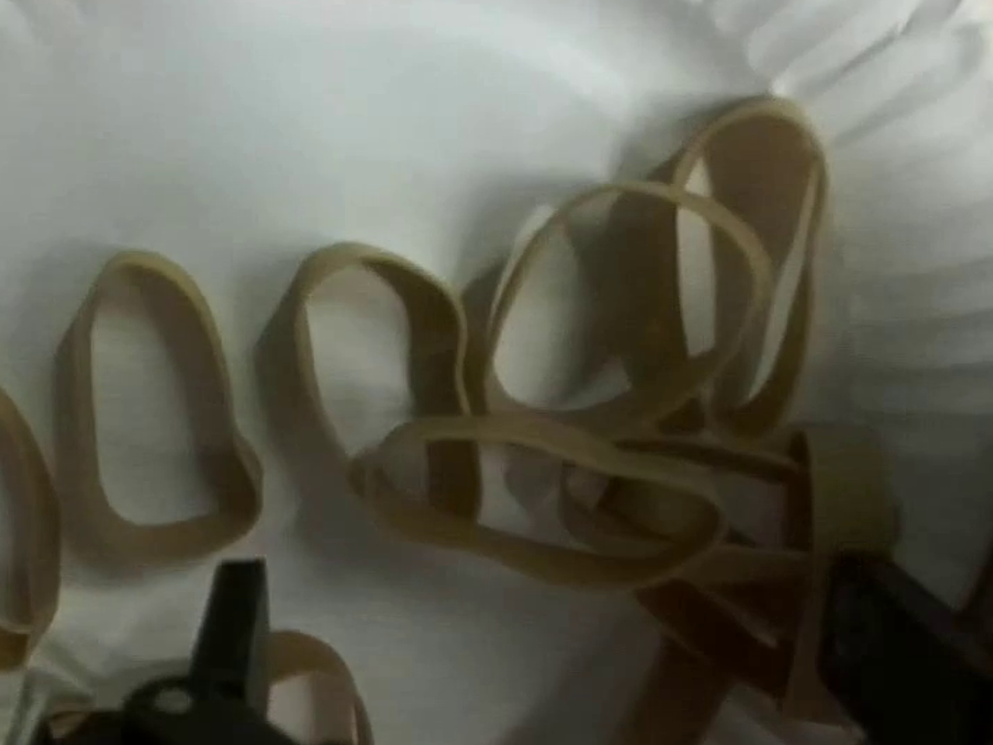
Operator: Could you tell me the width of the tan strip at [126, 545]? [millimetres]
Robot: 31
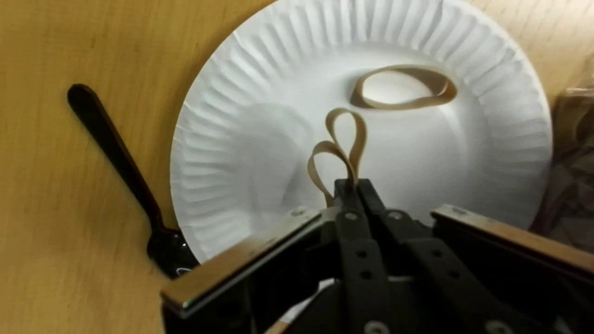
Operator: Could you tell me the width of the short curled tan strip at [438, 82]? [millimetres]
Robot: 26
